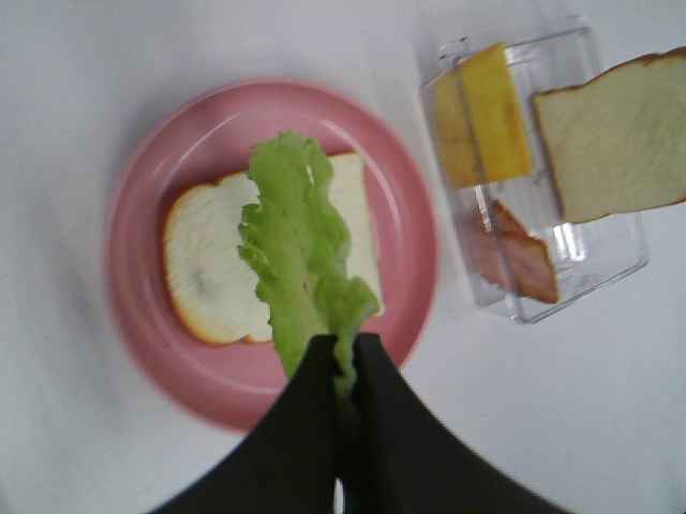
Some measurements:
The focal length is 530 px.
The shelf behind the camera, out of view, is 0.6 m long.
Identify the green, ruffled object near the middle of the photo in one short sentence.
It is a lettuce leaf.

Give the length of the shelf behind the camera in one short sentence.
The shelf behind the camera is 0.6 m long.

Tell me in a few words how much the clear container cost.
Can't tell from the photo.

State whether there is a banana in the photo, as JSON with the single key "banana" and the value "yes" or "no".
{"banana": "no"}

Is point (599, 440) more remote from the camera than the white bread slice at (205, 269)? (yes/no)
yes

